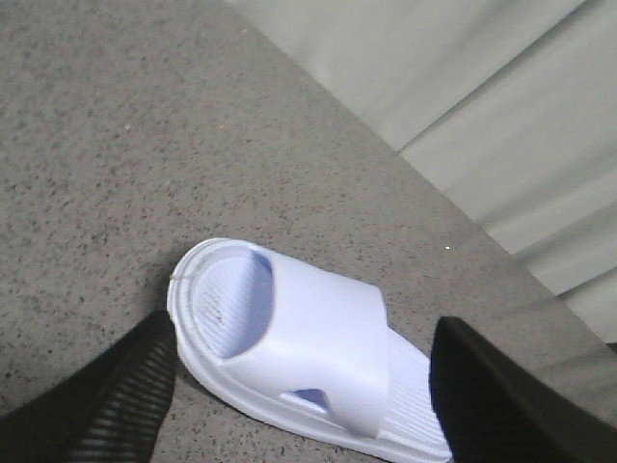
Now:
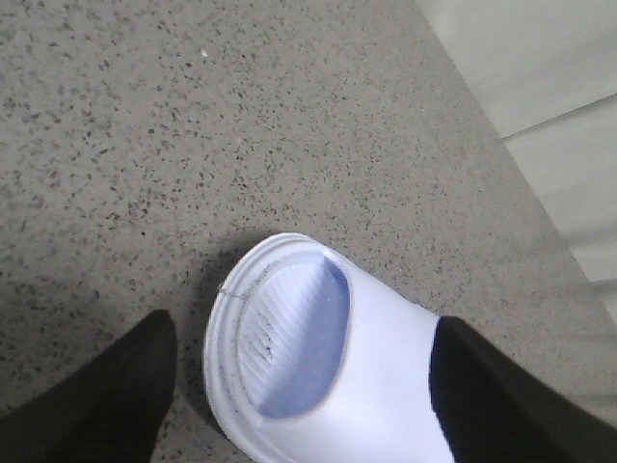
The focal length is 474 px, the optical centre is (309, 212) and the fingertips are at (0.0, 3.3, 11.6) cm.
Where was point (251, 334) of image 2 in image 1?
[202, 307]
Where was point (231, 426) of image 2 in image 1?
[197, 368]
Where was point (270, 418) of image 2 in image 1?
[226, 357]
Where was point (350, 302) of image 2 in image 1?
[273, 273]
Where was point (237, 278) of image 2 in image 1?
[182, 267]
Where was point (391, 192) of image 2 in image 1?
[305, 204]
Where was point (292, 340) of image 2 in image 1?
[238, 314]
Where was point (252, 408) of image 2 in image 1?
[211, 352]
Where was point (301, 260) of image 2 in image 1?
[232, 255]
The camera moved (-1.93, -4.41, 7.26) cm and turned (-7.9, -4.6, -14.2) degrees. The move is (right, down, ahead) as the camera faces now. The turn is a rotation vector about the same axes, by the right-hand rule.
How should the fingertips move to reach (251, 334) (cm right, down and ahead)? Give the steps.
Match in image 1: (202, 307)
Lens distortion: small
With the camera's turn undone = (202, 307) rotated by (7.9, 4.6, 14.2) degrees = (231, 217)
Parallax in y = 217 - 334 = -117 px
Pixels from centre = 217 - 212 = 5 px
Depth = (focal length * move down - pixels from centre * move ahead) / parallax = (474 * (-4.41) - 5 * 7.26) / (-117) = (-2090.34 - 36.3) / (-117) = -2126.64 / (-117) = 18.2 cm
Right of the camera = (x - centre x) * depth / focal length = (251 - 309) * 18.2 / 474 = -2.2 cm
Down from the camera = (y - centre y) * depth / focal length = (334 - 212) * 18.2 / 474 = 4.7 cm
From the fingertips = (right, down, depth) - fingertips = (-2.2, 4.7, 18.2) - (0.0, 3.3, 11.6) = (-2.2, 1.4, 6.6) cm
Between the fingers? no
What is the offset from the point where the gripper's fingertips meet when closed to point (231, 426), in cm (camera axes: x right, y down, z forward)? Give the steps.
Match in image 1: (197, 368)
Lens distortion: small
With the camera's turn undone = (197, 368) rotated by (7.9, 4.6, 14.2) degrees = (214, 271)
Parallax in y = 271 - 426 = -155 px
Pixels from centre = 271 - 212 = 59 px
Depth = (focal length * move down - pixels from centre * move ahead) / parallax = (474 * (-4.41) - 59 * 7.26) / (-155) = (-2090.34 - 428.34) / (-155) = -2518.68 / (-155) = 16.2 cm
Right of the camera = (x - centre x) * depth / focal length = (231 - 309) * 16.2 / 474 = -2.7 cm
Down from the camera = (y - centre y) * depth / focal length = (426 - 212) * 16.2 / 474 = 7.3 cm
From the fingertips = (right, down, depth) - fingertips = (-2.7, 7.3, 16.2) - (0.0, 3.3, 11.6) = (-2.7, 4.0, 4.6) cm
Between the fingers? no
